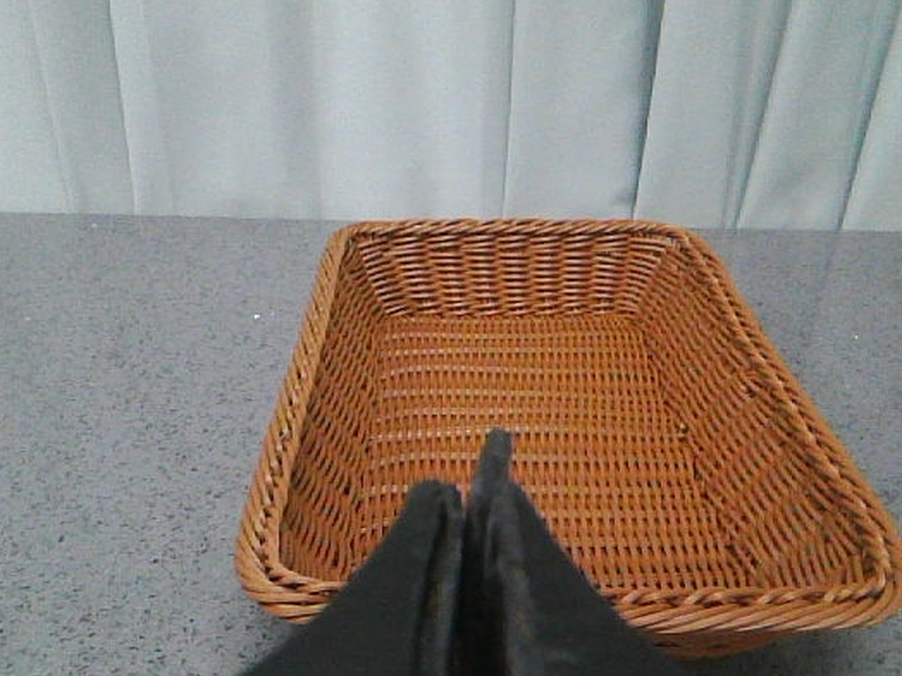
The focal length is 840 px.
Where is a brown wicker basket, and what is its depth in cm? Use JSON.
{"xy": [565, 425], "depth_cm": 46.6}
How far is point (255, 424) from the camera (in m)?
0.475
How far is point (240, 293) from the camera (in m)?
0.613
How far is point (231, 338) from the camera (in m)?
0.557
